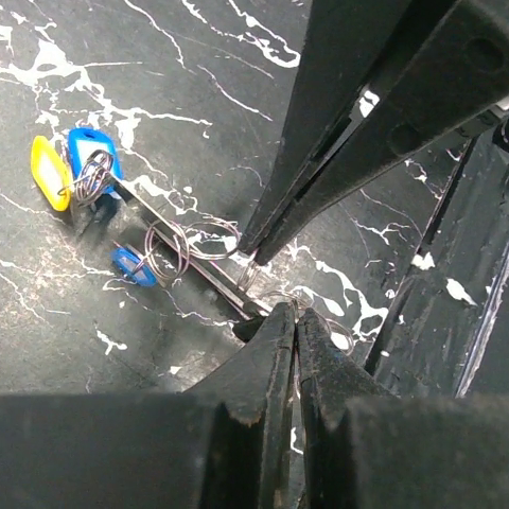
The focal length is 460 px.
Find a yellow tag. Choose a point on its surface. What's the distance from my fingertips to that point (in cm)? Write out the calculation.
Where the fingertips would meet: pixel (295, 313), depth ≈ 14.9 cm
Yellow tag: pixel (53, 177), depth ≈ 22.0 cm
Forward = object depth − fingertip depth = 22.0 − 14.9 = 7.1 cm
Right of the fingertips ≈ -11.8 cm
Down from the fingertips ≈ -5.7 cm
Total distance = √(forward² + right² + down²) = √(7.1² + (-11.8)² + (-5.7)²) = 14.9 cm
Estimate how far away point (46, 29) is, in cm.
24.1
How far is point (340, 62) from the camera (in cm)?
11.0
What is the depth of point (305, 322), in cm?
12.2
